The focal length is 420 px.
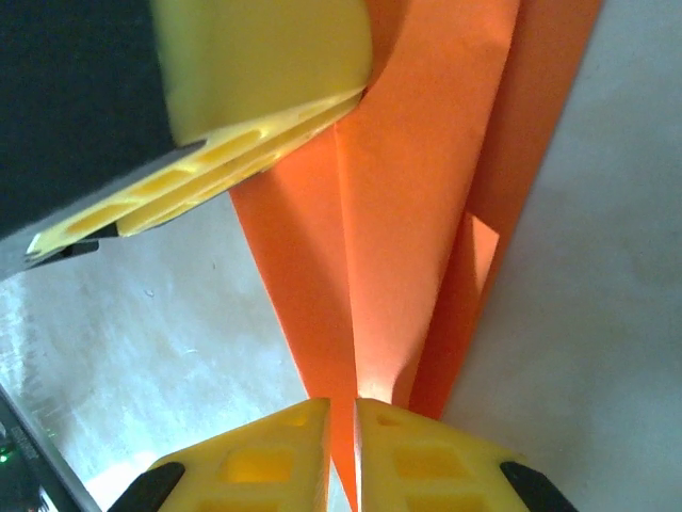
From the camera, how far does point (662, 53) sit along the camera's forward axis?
0.199 feet

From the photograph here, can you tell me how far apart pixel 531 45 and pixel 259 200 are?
0.244ft

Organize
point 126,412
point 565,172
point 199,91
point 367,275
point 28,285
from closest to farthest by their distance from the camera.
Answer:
point 199,91 < point 565,172 < point 367,275 < point 126,412 < point 28,285

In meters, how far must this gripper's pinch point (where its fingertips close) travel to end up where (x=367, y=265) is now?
0.035

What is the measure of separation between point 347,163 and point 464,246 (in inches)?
1.22

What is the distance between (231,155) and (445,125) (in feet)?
0.129

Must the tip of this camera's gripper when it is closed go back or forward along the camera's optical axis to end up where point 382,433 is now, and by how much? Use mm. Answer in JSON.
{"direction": "back", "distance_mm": 20}

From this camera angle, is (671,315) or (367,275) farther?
(367,275)

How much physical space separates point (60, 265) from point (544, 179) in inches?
9.47

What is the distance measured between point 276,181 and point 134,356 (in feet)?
0.415

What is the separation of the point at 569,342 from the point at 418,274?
0.031m

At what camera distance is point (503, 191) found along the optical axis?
76mm

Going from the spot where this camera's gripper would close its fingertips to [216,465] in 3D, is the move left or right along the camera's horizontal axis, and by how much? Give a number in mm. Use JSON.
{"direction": "left", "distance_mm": 20}

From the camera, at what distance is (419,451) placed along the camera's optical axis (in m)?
0.070

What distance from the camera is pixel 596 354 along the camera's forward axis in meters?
0.074

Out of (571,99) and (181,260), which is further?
(181,260)

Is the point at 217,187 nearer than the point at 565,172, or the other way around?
the point at 565,172

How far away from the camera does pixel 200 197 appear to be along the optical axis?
0.331 feet

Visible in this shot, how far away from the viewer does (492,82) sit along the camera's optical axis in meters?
0.073

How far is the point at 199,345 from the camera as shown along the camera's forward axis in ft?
0.502

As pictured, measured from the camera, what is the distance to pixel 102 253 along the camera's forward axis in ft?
0.620

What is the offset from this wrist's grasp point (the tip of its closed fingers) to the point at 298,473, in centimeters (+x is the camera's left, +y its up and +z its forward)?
(0.7, 0.4, -3.2)

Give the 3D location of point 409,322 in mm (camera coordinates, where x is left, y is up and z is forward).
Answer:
(-15, -13, 90)

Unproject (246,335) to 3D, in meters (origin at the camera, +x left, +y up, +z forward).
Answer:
(0.030, -0.024, 0.134)

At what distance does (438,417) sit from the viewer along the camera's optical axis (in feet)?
0.306

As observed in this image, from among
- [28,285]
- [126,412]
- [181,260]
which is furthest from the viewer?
[28,285]

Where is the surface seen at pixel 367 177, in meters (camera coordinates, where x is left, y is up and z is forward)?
(-0.006, 0.018, 0.090)
